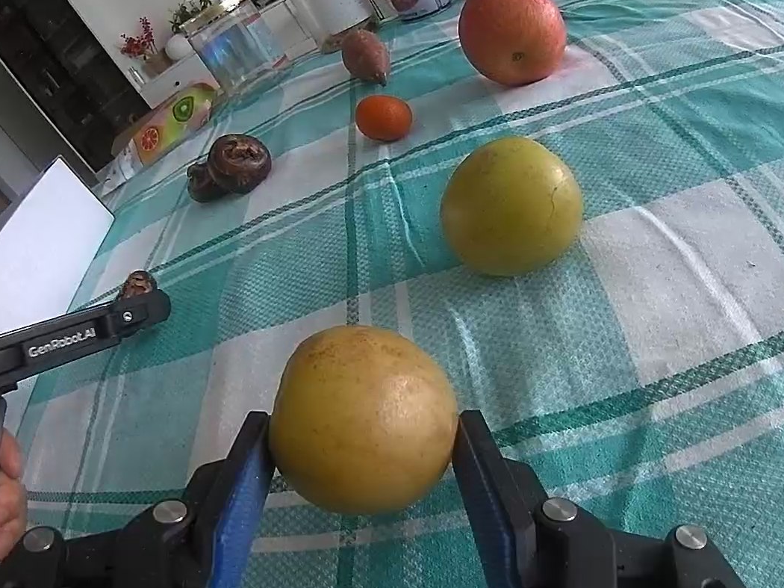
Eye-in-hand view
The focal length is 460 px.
Question: How wide does the hand have to open to take the yellow fruit seen at (x=364, y=412)? Reply in plain English.
Answer: Around 4.2 cm across.

